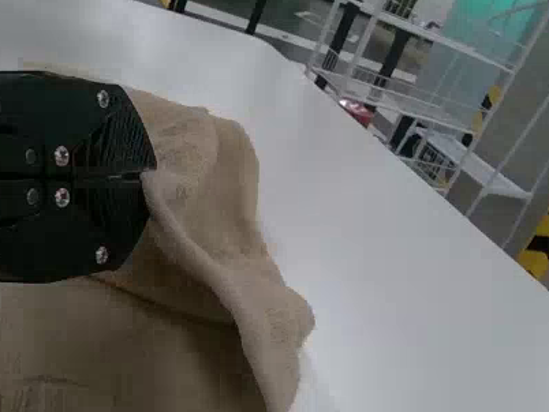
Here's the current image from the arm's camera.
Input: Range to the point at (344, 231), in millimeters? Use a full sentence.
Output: The camera sees the point at (344, 231) at a depth of 507 millimeters.
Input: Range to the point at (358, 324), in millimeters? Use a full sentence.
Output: The camera sees the point at (358, 324) at a depth of 386 millimeters.
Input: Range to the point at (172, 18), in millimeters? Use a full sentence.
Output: The camera sees the point at (172, 18) at a depth of 1009 millimeters.
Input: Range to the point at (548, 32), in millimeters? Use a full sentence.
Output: The camera sees the point at (548, 32) at a depth of 2233 millimeters.
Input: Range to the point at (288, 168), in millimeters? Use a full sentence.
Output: The camera sees the point at (288, 168) at a depth of 591 millimeters.
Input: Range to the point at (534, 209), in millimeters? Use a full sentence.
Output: The camera sees the point at (534, 209) at a depth of 2250 millimeters.
